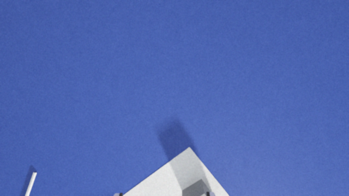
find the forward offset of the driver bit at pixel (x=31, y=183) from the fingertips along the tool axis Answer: 4.5 in
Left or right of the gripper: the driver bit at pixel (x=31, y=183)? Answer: left
